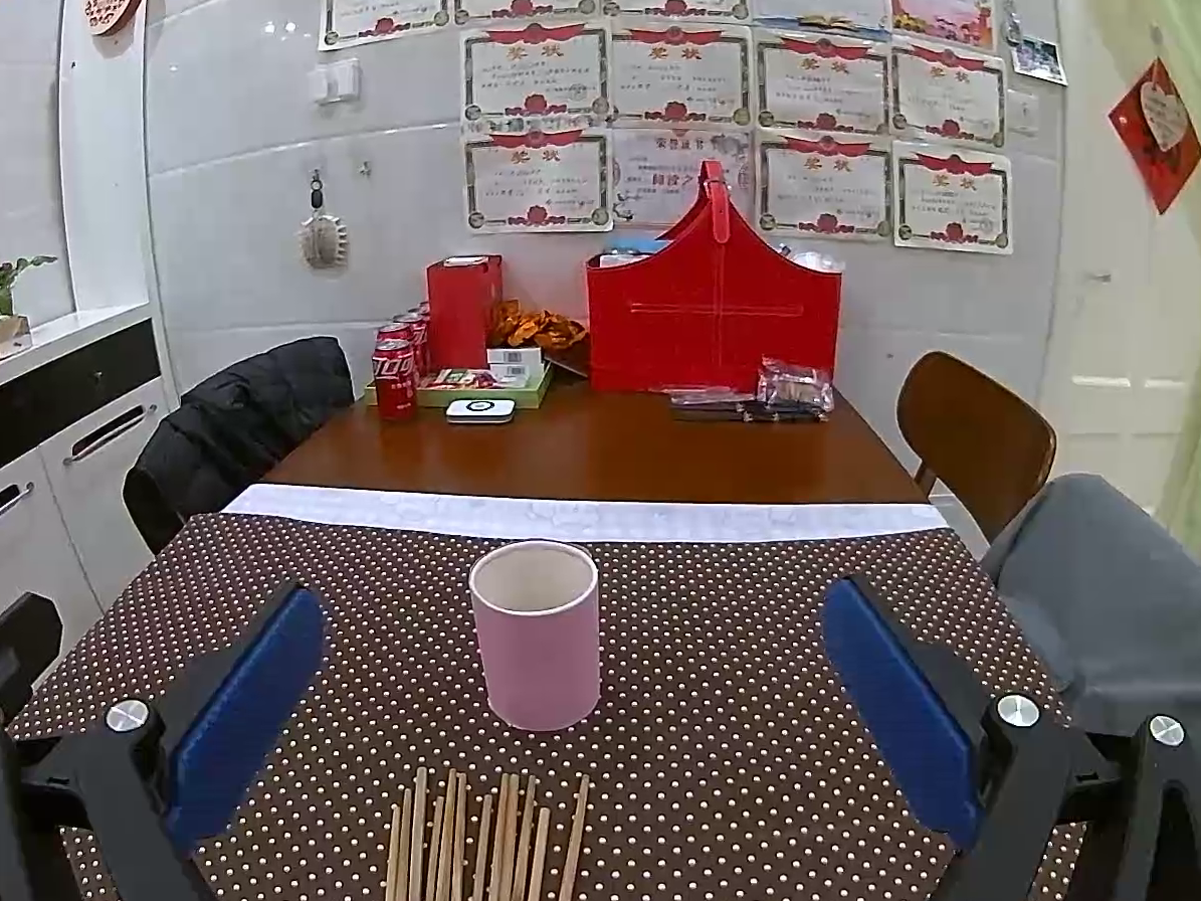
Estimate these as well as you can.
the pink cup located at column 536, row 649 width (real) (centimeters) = 8
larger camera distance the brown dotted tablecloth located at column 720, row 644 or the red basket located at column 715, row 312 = red basket
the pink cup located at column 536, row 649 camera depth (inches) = 14
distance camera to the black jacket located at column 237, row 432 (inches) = 31
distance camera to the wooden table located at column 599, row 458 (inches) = 31
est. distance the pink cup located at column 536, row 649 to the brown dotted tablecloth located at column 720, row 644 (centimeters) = 17
